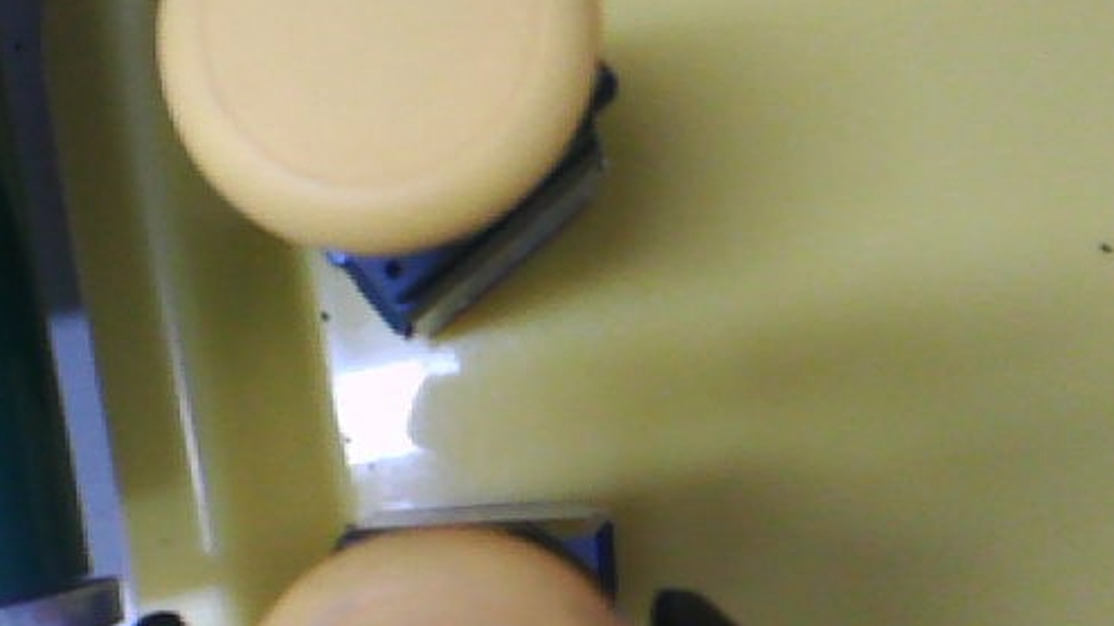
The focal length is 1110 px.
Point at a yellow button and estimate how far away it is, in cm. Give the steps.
Position in the image: (381, 34)
Edge pixels: (158, 63), (595, 63)
Apparent size = 595 - 158 = 437 px
Real size ≈ 3.9 cm
Depth = focal length · real size / apparent size = 1110 · 3.9 / 437 = 9.9 cm
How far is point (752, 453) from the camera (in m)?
0.165
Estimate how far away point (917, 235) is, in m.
0.164
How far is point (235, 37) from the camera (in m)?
0.099
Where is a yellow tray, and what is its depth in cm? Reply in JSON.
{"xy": [827, 345], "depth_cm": 16.5}
